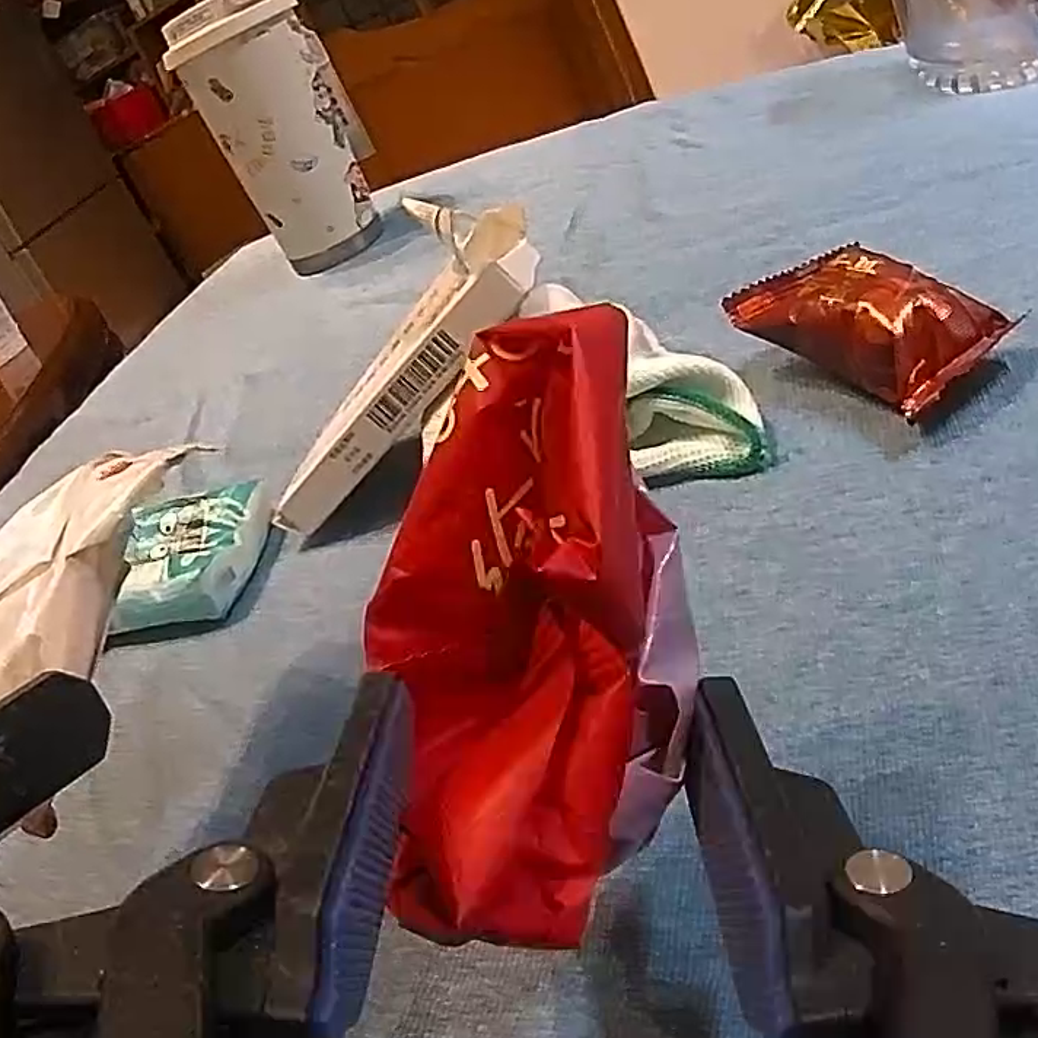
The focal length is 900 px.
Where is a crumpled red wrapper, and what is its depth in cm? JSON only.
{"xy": [528, 598], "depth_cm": 11.7}
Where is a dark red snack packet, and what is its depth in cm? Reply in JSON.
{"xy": [876, 325], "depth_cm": 21.7}
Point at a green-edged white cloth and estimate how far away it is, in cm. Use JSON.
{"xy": [688, 406], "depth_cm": 24.2}
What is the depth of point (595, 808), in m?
0.103
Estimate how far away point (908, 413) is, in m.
0.207
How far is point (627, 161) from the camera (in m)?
0.488
